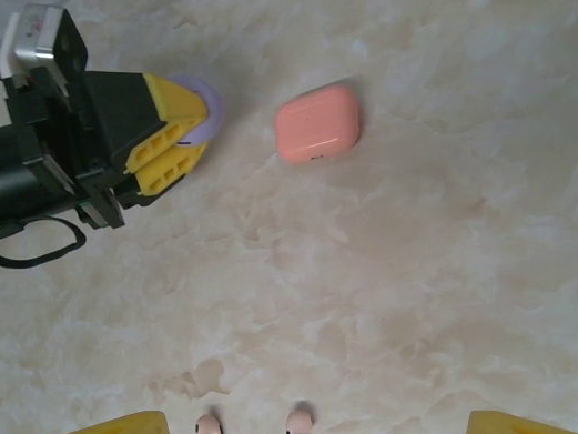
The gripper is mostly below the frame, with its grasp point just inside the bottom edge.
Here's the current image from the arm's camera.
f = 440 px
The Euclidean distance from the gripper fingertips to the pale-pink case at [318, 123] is 226 millimetres.
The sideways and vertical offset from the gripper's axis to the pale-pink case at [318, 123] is 3 millimetres to the right and 34 millimetres up.
